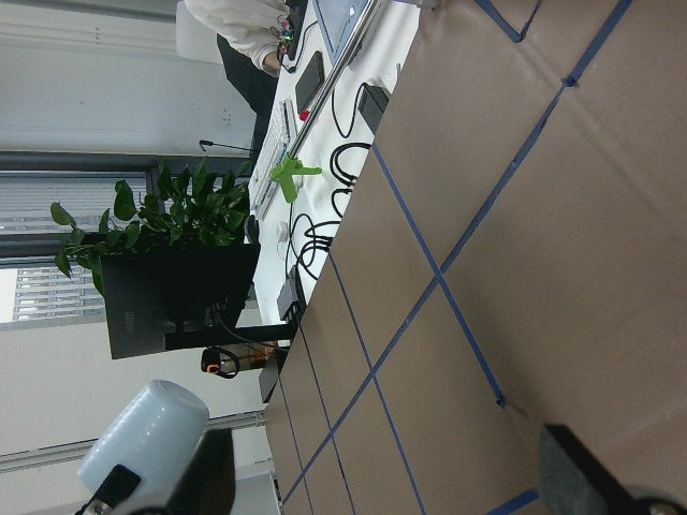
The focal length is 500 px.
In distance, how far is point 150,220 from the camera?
3027 millimetres

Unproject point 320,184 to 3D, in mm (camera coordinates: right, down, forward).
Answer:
(-56, -163, 1106)

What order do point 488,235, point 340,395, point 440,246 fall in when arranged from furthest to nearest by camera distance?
point 340,395
point 440,246
point 488,235

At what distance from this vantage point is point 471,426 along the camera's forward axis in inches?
21.28

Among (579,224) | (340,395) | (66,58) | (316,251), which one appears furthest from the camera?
(66,58)

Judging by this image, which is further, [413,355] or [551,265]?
[413,355]

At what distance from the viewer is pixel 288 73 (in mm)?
1270

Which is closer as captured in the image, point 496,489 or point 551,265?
point 551,265

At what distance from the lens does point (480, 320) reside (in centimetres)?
51.7

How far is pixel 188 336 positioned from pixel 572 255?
98.3cm

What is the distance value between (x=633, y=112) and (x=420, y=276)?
0.315m

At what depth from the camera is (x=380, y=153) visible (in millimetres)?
692

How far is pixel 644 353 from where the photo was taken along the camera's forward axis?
35.4 cm

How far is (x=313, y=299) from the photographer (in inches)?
38.26

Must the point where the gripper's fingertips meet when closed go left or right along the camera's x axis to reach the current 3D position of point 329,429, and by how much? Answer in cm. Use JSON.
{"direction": "left", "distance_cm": 4.3}

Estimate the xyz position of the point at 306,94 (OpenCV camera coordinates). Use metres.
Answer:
(-0.089, -0.367, 1.126)

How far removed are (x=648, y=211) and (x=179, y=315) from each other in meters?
1.054

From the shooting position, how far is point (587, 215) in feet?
1.282

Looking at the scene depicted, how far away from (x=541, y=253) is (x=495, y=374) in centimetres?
13.9

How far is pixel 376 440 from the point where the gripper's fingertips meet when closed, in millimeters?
636

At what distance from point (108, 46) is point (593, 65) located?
11.768 feet

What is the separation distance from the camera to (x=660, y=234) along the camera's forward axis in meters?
0.339

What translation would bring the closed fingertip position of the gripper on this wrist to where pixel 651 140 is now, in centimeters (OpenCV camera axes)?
(19.7, -13.8, 18.0)

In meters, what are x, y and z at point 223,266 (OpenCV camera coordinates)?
(-0.264, 0.020, 1.080)

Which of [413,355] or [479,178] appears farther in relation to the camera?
[413,355]

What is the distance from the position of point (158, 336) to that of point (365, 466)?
0.683 m

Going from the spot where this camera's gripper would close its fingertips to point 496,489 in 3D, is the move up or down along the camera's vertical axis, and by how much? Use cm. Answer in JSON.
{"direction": "down", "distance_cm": 18.0}
